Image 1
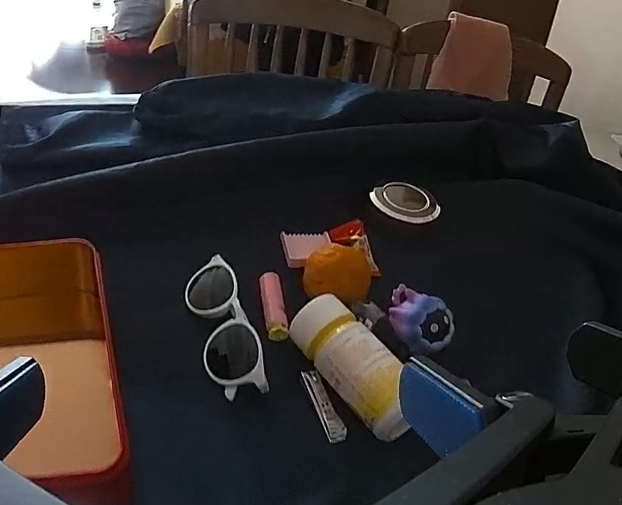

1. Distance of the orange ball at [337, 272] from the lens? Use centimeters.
42 cm
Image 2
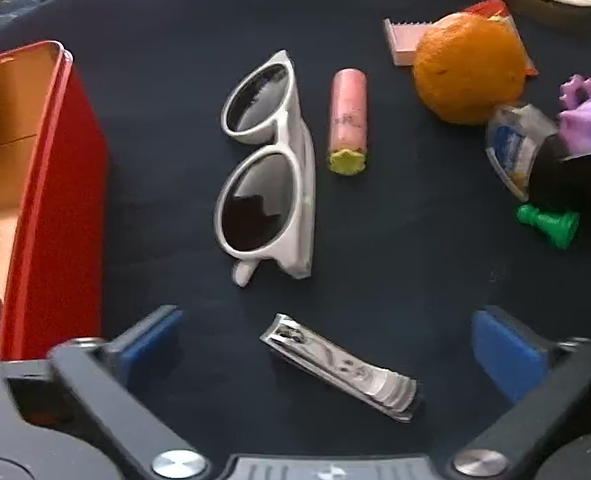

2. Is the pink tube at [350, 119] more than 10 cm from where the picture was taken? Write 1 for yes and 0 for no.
1
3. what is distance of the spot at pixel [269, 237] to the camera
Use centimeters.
20 cm
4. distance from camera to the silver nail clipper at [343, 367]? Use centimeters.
17 cm
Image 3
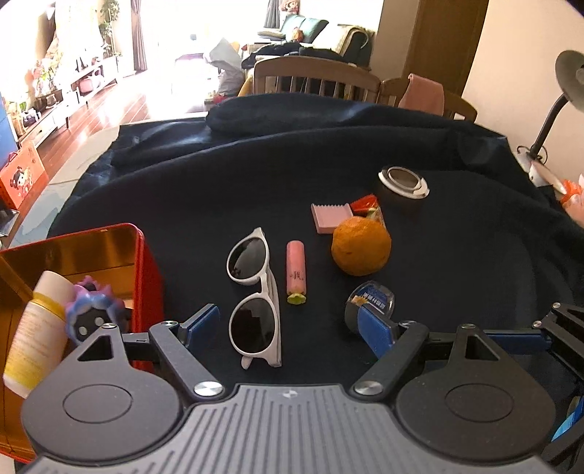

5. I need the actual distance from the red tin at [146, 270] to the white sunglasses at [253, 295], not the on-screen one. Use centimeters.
8 cm
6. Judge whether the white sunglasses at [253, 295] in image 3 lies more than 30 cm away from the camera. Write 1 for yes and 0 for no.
0
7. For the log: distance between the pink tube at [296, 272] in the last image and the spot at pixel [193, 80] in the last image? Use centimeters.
343 cm
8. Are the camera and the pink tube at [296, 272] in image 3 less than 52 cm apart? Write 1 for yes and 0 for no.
1
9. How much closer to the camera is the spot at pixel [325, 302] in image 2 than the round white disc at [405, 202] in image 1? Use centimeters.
36 cm
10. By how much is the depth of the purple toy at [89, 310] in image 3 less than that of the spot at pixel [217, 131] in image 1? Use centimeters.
43 cm
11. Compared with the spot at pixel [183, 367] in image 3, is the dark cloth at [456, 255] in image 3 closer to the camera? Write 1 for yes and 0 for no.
0
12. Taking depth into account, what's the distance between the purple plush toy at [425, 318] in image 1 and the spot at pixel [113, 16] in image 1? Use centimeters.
256 cm
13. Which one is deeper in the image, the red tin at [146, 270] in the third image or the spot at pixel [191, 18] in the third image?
The spot at pixel [191, 18] in the third image
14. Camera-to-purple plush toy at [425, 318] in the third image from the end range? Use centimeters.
39 cm
